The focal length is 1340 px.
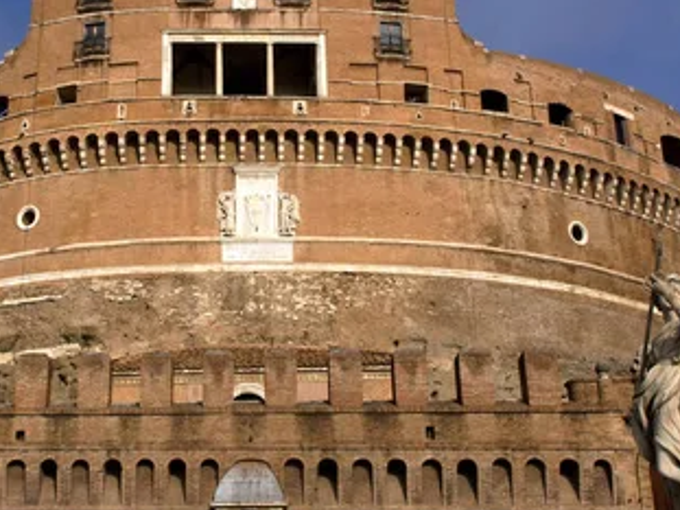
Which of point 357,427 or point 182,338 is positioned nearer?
point 357,427

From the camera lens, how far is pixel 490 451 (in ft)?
71.3

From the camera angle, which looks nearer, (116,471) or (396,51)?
(116,471)

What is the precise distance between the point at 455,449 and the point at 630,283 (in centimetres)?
1204

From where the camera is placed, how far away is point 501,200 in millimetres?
31146

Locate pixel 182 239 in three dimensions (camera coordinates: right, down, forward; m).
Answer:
(-3.46, -0.34, 29.33)

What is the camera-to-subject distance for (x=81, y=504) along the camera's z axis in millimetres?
21206

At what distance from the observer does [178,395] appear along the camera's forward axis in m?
25.6

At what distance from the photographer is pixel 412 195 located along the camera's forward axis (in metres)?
30.4

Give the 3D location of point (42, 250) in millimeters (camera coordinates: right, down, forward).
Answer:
(-6664, -97, 29832)

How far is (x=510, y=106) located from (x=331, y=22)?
470 cm

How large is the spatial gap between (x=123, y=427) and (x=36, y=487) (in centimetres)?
165

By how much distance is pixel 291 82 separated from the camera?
32831mm

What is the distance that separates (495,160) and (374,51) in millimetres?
3785

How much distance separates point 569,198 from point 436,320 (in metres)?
5.27

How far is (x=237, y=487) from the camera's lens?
21.1m

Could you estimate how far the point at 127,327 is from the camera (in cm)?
2835

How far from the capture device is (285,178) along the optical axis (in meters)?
30.0

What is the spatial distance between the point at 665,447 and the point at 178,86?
972 inches

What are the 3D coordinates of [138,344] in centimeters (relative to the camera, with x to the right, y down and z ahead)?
(-423, 188, 2810)

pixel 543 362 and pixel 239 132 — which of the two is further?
pixel 239 132
